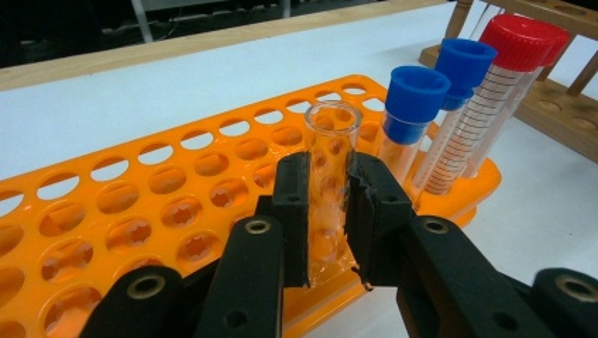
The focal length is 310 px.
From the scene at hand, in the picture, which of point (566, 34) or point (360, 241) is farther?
point (566, 34)

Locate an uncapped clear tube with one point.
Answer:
(332, 151)

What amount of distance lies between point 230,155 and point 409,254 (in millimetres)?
113

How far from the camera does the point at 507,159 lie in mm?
240

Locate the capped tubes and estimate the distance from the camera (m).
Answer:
[452,106], 0.104 m

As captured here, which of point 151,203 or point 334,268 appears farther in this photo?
point 151,203

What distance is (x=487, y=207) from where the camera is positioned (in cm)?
20.6

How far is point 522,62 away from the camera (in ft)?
0.32

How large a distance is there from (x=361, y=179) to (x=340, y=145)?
0.01 metres

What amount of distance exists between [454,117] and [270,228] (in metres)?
0.08

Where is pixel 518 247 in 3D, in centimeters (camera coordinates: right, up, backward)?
(13.3, -4.7, -18.5)

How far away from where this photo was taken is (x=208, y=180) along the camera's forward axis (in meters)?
0.15

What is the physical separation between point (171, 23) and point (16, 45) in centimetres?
75.0

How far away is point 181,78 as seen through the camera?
30.4 cm

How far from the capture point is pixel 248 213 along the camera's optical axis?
5.47 inches

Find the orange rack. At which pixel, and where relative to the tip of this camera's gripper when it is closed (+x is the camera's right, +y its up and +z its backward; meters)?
(141, 211), offset (-0.080, -0.011, -0.022)

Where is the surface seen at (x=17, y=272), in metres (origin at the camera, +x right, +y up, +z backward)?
(-0.108, -0.039, -0.116)

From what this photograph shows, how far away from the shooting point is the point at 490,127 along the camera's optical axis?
0.401ft

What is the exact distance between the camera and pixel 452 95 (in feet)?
0.33

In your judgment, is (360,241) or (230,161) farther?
(230,161)
